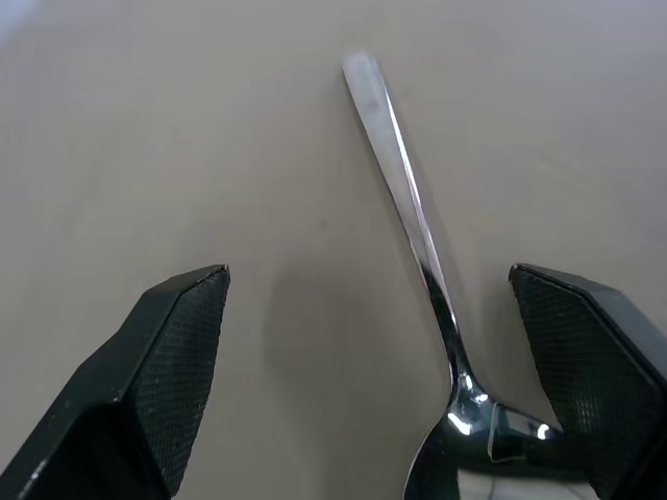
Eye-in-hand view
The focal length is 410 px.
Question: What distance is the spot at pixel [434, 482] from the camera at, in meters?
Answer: 0.085

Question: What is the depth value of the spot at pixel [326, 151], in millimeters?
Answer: 131

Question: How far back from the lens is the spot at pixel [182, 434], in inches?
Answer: 2.8

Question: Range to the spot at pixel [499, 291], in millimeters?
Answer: 102

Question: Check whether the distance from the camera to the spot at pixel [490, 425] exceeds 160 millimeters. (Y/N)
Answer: N

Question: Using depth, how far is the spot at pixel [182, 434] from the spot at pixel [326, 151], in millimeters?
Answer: 91

